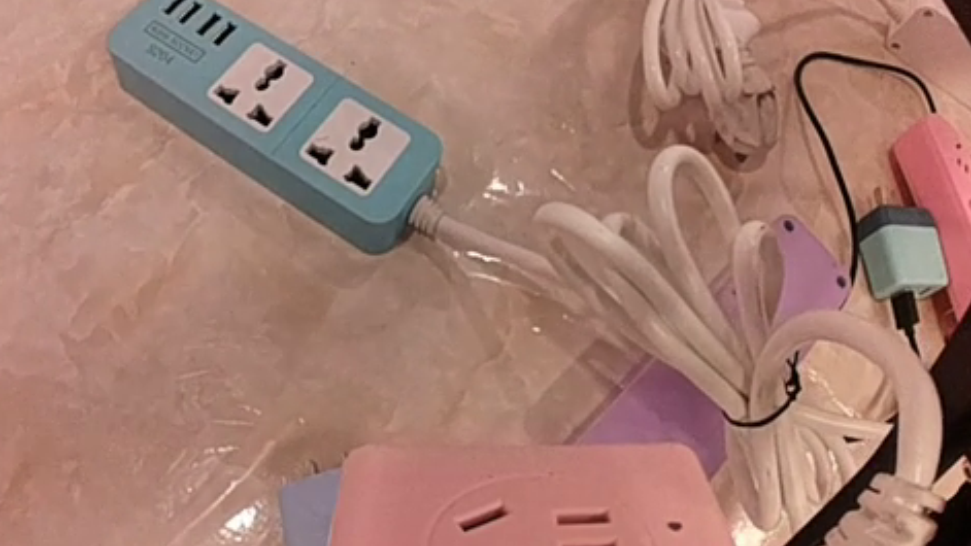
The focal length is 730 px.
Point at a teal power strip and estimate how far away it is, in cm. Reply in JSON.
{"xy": [326, 145], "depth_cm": 28.1}
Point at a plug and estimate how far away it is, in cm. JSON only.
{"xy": [903, 258], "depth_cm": 33.9}
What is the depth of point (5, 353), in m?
0.24
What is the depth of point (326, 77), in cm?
29.1
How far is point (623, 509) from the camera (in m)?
0.10
